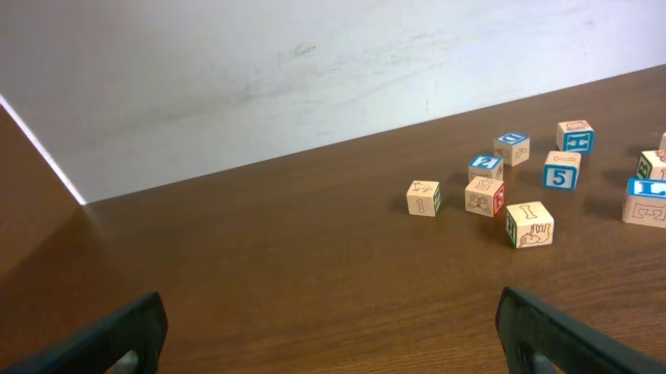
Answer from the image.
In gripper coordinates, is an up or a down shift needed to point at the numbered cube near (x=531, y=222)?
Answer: down
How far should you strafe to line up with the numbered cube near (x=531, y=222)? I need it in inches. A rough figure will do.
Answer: 7 inches right
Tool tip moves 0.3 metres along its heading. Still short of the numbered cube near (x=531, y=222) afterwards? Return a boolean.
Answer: false
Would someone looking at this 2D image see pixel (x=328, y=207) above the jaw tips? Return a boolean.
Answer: true
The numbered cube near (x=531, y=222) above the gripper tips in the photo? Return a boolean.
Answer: true
